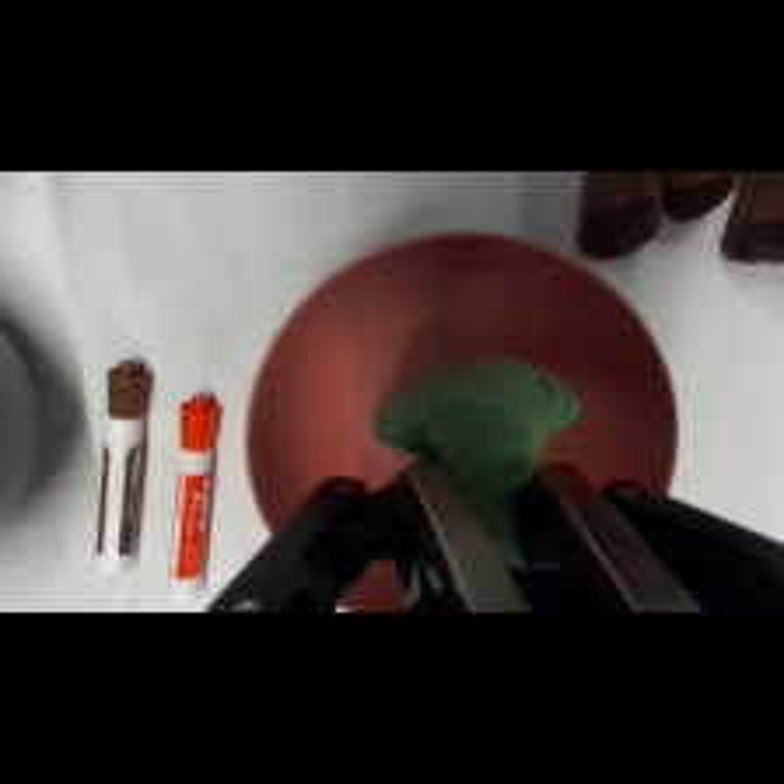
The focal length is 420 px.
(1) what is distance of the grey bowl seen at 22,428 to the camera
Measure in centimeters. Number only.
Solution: 20.5
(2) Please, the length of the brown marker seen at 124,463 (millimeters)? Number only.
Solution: 123
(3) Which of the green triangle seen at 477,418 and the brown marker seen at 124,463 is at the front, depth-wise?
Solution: green triangle
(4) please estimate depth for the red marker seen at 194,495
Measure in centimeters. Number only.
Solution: 23.2
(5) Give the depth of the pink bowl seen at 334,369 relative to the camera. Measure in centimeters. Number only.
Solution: 21.2
